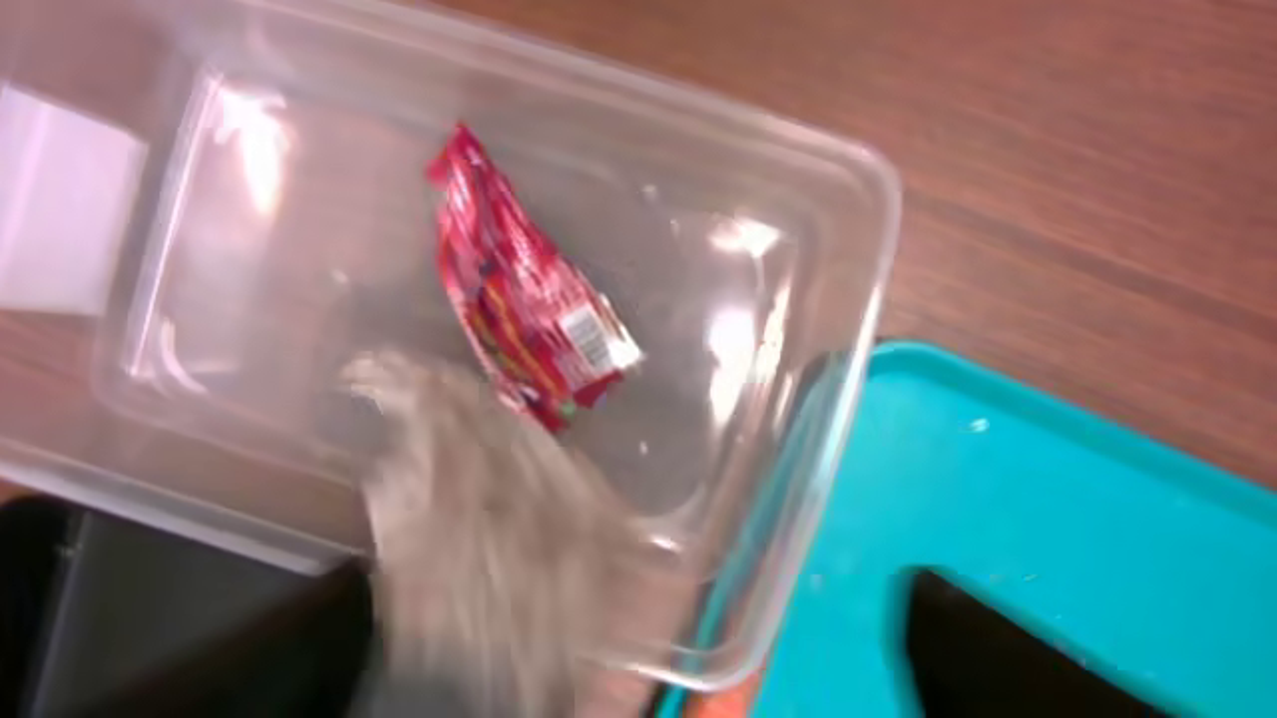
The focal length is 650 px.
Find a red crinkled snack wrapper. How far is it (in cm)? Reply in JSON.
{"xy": [521, 290], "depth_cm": 27.3}
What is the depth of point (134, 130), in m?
0.283
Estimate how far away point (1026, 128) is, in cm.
30.4
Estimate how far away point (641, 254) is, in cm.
30.7
